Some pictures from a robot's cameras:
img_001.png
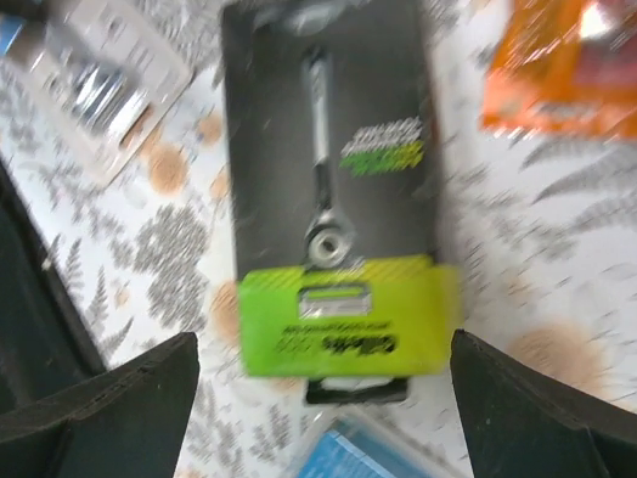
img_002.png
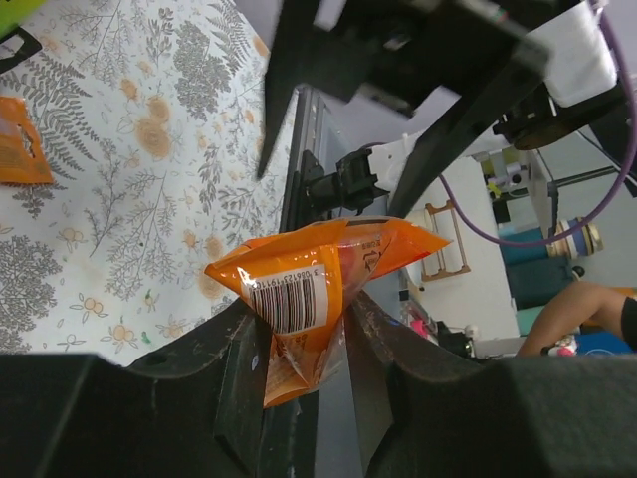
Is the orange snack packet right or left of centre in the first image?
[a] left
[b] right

[b]

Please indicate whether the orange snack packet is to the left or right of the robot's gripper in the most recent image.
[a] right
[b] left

[b]

